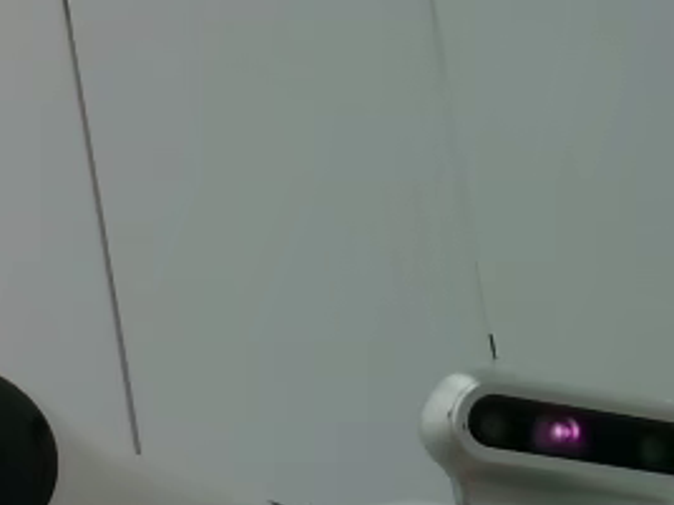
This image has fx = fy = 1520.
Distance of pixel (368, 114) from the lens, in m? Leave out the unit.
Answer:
1.548
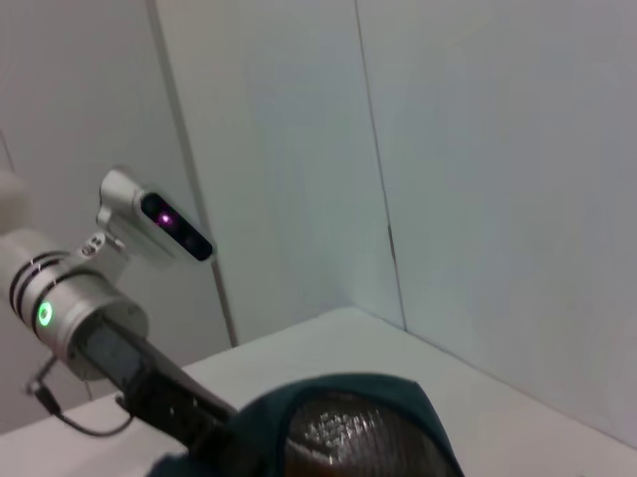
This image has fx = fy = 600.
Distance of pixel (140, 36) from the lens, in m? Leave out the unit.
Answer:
1.334
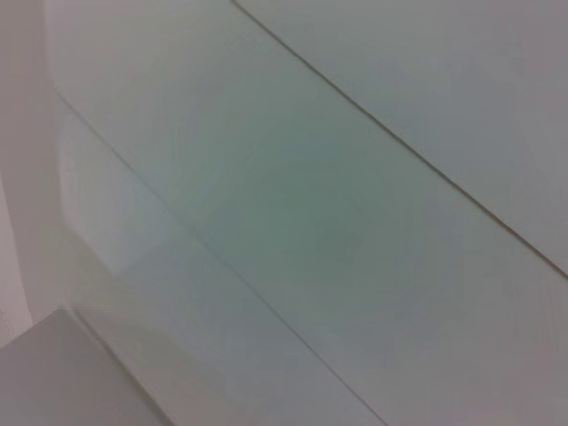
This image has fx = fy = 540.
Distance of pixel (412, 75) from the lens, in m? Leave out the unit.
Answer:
0.444
